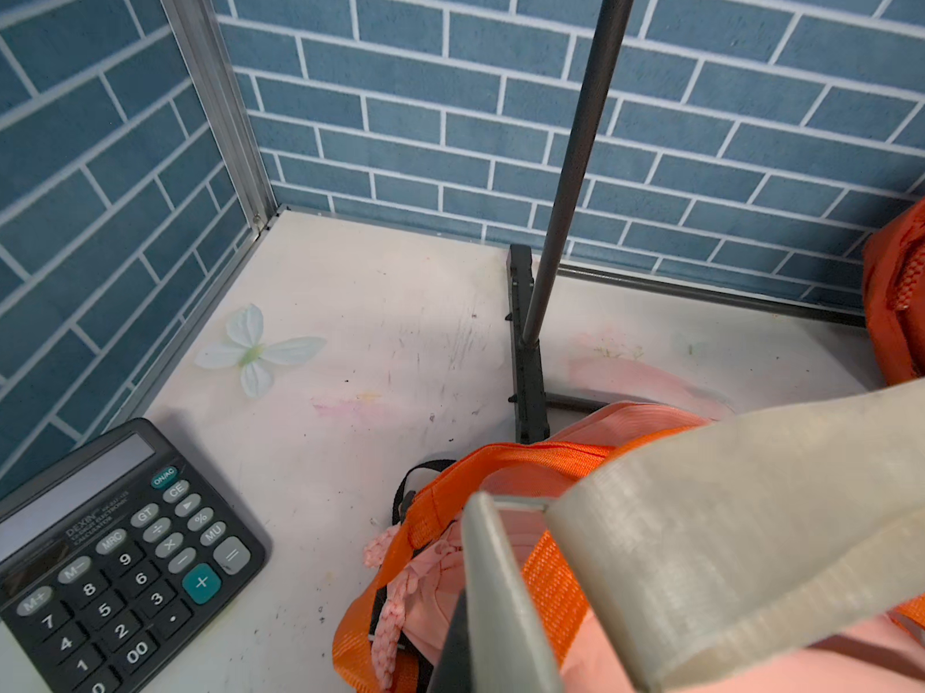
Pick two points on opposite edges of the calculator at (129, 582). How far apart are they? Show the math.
Real size ≈ 14.6 cm
Edge pixels: (44, 471), (181, 649)
Size in pixels = √((181 − 44)² + (649 − 471)²) = 225 px
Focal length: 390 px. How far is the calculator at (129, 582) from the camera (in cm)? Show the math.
Distance = focal length × real size / size in pixels = 390 × 14.6 / 225 = 25.3 cm
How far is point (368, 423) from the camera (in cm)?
35.0
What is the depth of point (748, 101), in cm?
38.4
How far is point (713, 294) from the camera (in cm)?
50.2
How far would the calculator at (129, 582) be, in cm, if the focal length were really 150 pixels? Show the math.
Distance = focal length × real size / size in pixels = 150 × 14.6 / 225 = 9.7 cm
